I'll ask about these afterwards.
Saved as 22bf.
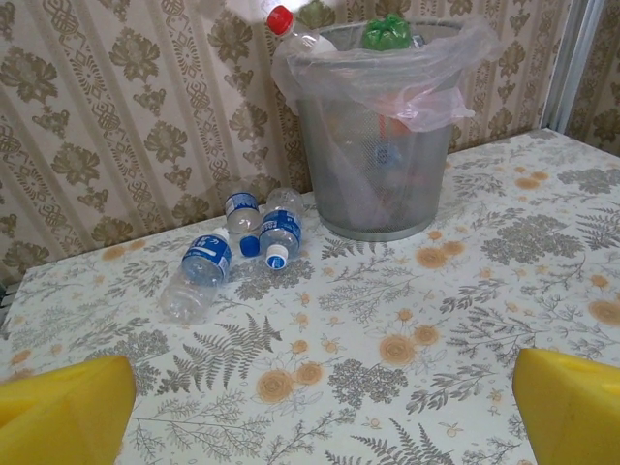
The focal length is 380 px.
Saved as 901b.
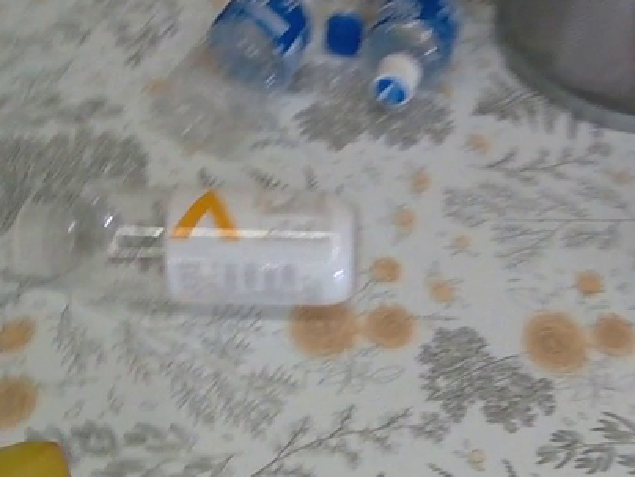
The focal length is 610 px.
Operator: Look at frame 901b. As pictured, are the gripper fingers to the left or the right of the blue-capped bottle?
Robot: left
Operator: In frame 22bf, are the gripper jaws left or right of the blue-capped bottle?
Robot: right
